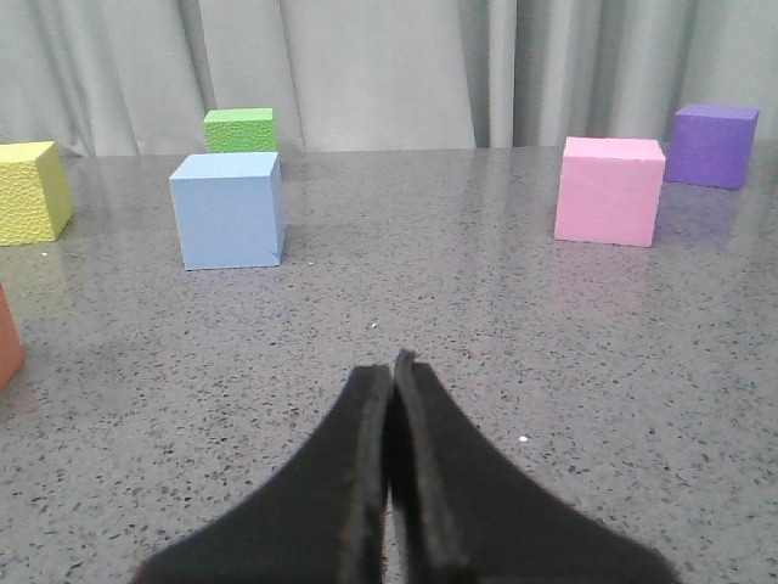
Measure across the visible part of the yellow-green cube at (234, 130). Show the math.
Real size ~ 6.0 cm
Edge pixels: (204, 131), (274, 129)
Apparent size = sqrt((274 - 204)**2 + (131 - 129)**2) = 70 px
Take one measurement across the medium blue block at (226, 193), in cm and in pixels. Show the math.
Real size ~ 7.7 cm
Edge pixels: (225, 154), (230, 267)
Apparent size = sqrt((230 - 225)**2 + (267 - 154)**2) = 113 px
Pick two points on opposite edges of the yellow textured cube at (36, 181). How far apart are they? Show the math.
Real size ~ 7.6 cm
Edge pixels: (36, 142), (36, 241)
Apparent size = 241 - 142 = 99 px
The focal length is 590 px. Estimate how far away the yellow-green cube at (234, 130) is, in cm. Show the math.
Distance = focal length * real size / apparent size = 590 * 6.0 / 70 = 50.6 cm
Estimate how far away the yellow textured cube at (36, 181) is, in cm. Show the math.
Distance = focal length * real size / apparent size = 590 * 7.6 / 99 = 45.3 cm
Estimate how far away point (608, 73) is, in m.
0.69
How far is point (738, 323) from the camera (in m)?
0.31
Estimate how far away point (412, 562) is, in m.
0.08
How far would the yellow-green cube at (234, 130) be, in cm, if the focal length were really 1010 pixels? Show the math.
Distance = focal length * real size / apparent size = 1010 * 6.0 / 70 = 86.6 cm
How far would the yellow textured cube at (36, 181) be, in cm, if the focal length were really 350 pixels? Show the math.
Distance = focal length * real size / apparent size = 350 * 7.6 / 99 = 26.9 cm
